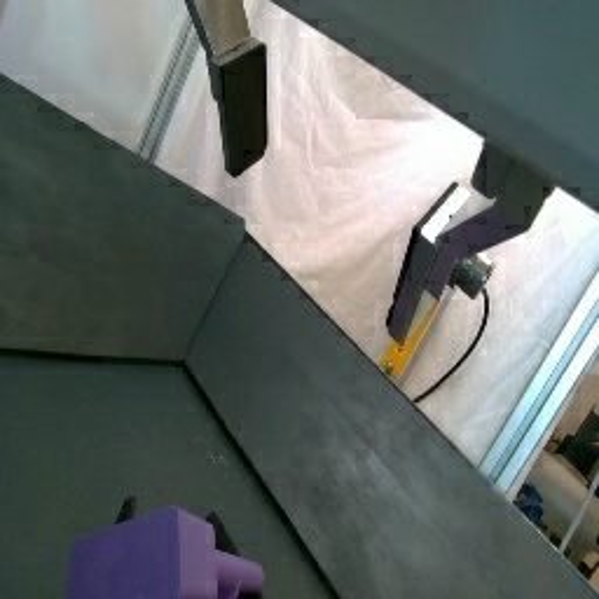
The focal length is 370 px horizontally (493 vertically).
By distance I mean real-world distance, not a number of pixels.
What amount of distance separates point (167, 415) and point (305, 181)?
446mm

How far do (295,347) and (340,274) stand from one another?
16.1 centimetres

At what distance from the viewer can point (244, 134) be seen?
14.5 centimetres

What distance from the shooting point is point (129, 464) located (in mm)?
344

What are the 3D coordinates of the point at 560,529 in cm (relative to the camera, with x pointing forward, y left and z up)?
(187.0, -137.9, -88.1)

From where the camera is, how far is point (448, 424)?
54.5 cm

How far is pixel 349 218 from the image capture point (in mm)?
662

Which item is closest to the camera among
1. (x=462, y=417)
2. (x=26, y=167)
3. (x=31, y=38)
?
(x=26, y=167)

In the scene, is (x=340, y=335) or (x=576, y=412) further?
(x=576, y=412)

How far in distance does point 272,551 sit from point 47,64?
88.4 centimetres

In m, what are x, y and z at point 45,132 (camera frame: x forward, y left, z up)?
(0.390, 0.266, 0.137)

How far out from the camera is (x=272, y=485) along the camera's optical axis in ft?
1.404

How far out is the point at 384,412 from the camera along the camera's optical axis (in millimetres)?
480

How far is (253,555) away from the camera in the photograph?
1.165 feet

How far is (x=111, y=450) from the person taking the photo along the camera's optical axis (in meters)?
0.343

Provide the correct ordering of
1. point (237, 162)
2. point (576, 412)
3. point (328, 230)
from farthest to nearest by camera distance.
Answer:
point (576, 412), point (328, 230), point (237, 162)

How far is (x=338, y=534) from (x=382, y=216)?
393mm

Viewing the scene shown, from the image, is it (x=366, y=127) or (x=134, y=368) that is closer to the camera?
(x=134, y=368)

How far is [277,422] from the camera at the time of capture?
0.471 m

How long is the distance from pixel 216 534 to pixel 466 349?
42.1 cm

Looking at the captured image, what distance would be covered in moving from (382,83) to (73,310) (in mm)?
610

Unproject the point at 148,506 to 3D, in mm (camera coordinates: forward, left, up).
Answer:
(323, 128, -136)

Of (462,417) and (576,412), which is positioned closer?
(462,417)
